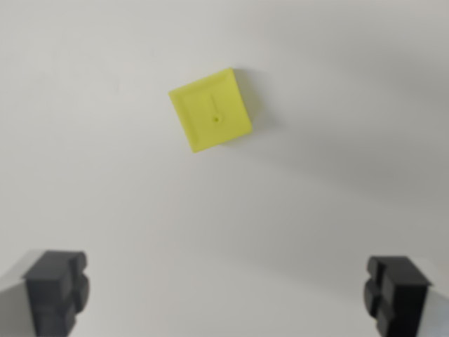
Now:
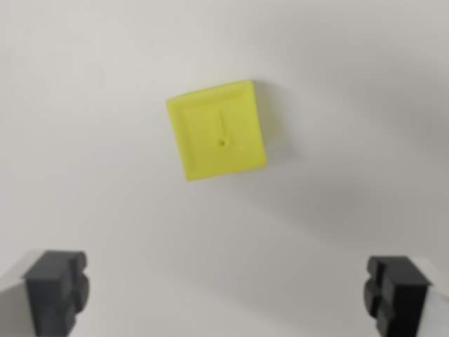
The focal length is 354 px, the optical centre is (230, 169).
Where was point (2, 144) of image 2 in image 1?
[45, 150]
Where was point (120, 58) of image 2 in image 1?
[128, 68]
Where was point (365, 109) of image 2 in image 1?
[329, 79]
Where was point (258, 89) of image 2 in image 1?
[238, 74]
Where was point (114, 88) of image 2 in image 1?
[127, 92]
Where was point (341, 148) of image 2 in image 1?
[314, 113]
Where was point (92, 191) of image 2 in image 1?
[120, 177]
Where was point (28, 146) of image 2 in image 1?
[66, 148]
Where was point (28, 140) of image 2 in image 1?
[65, 143]
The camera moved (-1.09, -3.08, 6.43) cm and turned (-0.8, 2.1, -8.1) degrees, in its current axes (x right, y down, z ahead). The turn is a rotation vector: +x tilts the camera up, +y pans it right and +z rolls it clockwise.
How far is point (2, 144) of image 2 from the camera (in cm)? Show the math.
Match in image 1: (45, 150)
Lens distortion: small
With the camera's turn undone = (45, 150) rotated by (0.8, -2.1, 8.1) degrees = (33, 117)
Parallax in x = 33 - 2 = 31 px
Pixels from centre = 33 - 230 = -197 px
Depth = (focal length * move right - pixels from centre * move ahead) / parallax = (354 * (-1.09) - (-197) * 6.43) / 31 = (-385.86 - (-1266.71)) / 31 = 880.85 / 31 = 28.4 cm
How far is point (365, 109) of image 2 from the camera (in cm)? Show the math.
Match in image 1: (329, 79)
Lens distortion: small
With the camera's turn undone = (329, 79) rotated by (0.8, -2.1, 8.1) degrees = (327, 89)
Parallax in x = 327 - 365 = -38 px
Pixels from centre = 327 - 230 = 97 px
Depth = (focal length * move right - pixels from centre * move ahead) / parallax = (354 * (-1.09) - 97 * 6.43) / (-38) = (-385.86 - 623.71) / (-38) = -1009.57 / (-38) = 26.6 cm
